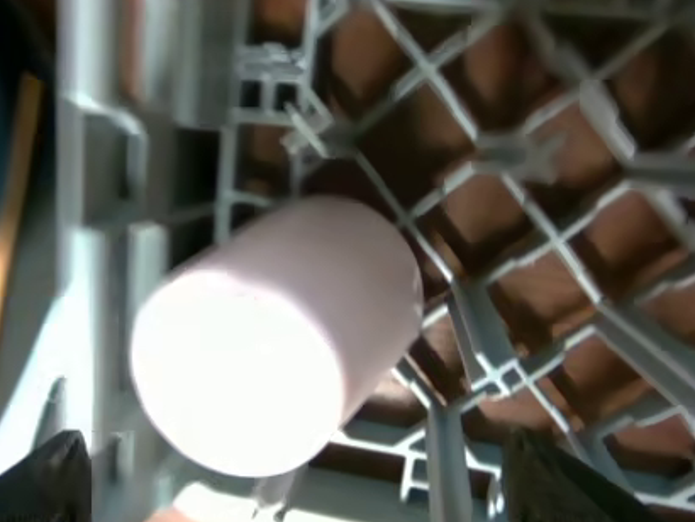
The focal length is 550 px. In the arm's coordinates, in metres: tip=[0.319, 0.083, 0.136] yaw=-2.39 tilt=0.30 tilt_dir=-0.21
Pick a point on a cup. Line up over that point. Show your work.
Cup: at (277, 327)
Where the gripper would land: (329, 397)
Offset right in the image ≈ -0.013 m
Offset up in the image ≈ 0.016 m
Image right, in the arm's axes = (cos(yaw), sin(yaw)) = (cos(-2.39), sin(-2.39)) = (-0.731, -0.683)
Image up, in the arm's axes = (-sin(yaw), cos(yaw)) = (0.683, -0.731)
Move = offset right × image right + offset up × image up = -0.013 × (-0.731, -0.683) + 0.016 × (0.683, -0.731) = (0.020, -0.003) m
Target = tip + move = (0.319, 0.083) + (0.020, -0.003) = (0.339, 0.080) m
Length of the move = √(0.020² + (-0.003)²) = 0.02022 m
Lined up before the move (within 0.02 m)? 0.02022 ≥ 0.02, so no
